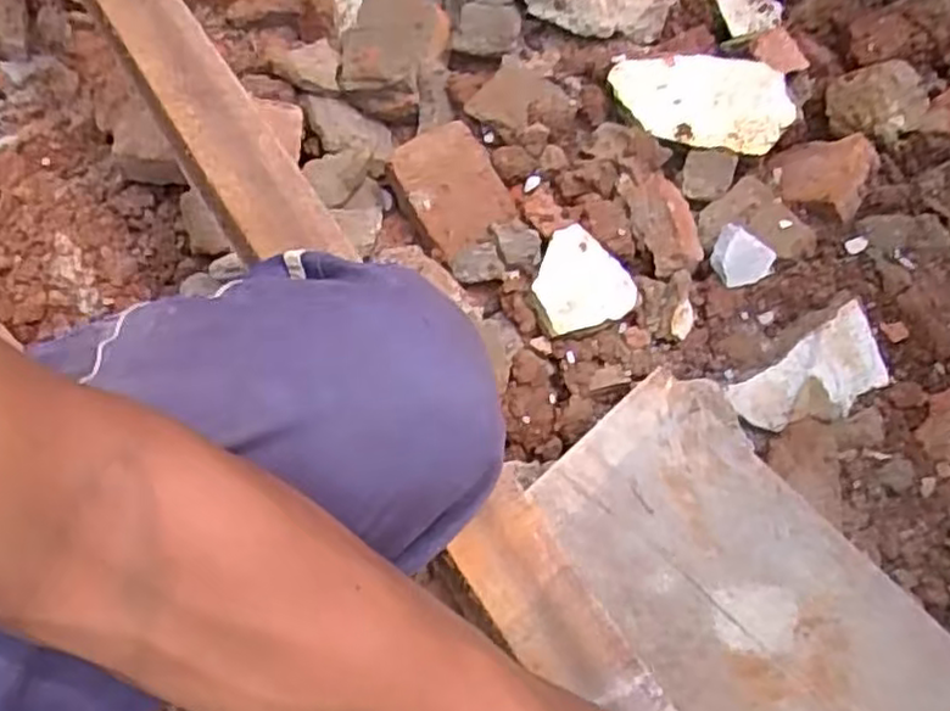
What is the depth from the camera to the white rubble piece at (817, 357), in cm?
69.8
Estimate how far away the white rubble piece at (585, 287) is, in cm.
70.4
